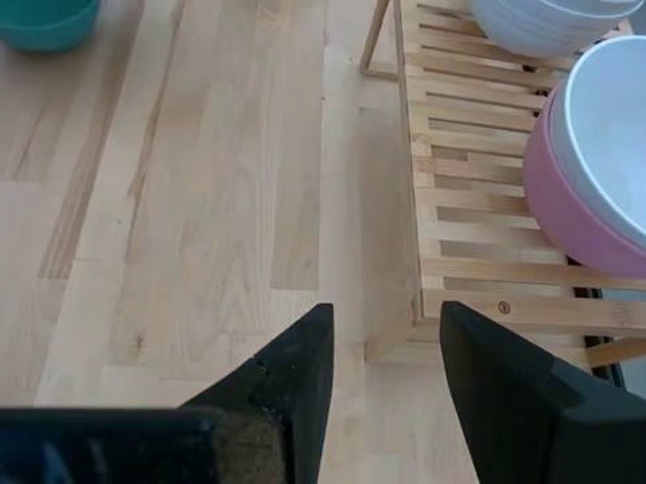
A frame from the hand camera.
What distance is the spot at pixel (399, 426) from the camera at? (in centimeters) 39.8
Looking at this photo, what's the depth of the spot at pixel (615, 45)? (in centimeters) 25.9
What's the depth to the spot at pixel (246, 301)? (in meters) 0.428
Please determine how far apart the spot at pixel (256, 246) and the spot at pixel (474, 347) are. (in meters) 0.385
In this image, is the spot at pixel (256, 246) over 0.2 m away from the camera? yes
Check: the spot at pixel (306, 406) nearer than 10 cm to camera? yes
